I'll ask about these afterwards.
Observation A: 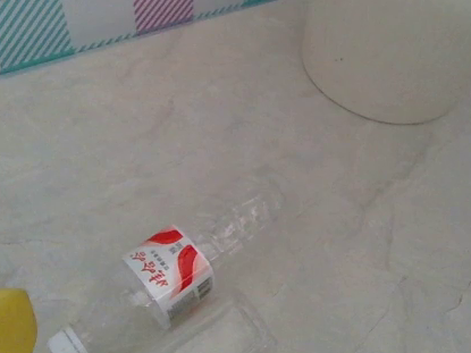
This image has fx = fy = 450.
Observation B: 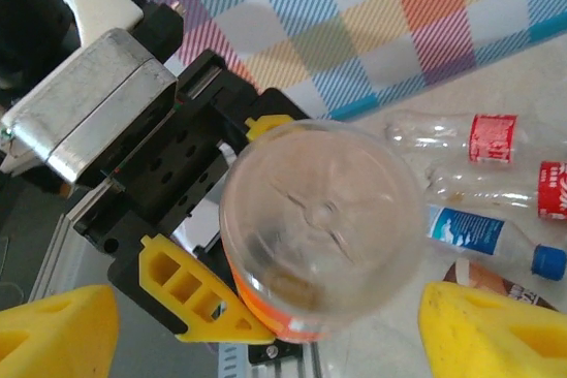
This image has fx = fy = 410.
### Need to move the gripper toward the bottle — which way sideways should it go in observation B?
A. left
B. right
B

